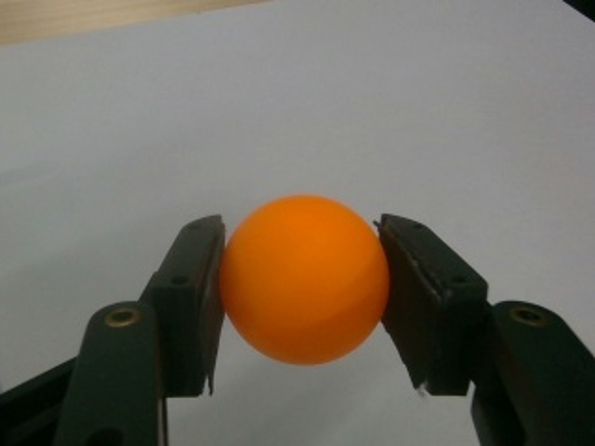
In this photo, of the ball at pixel <304, 279> and the spot at pixel <79, 220>, the one closer to the camera is the ball at pixel <304, 279>.
In this photo, of the spot at pixel <423, 153> and the spot at pixel <359, 355>, the one closer to the camera is the spot at pixel <359, 355>.
In this photo, of the spot at pixel <250, 73> and the spot at pixel <586, 322>, the one closer to the camera is the spot at pixel <586, 322>.
In this photo, of the spot at pixel <19, 58> and the spot at pixel <367, 65>, the one closer to the camera is the spot at pixel <19, 58>.
Measured in 3D, the distance from the ball at pixel <304, 279> to the spot at pixel <367, 65> is 28.1 cm.
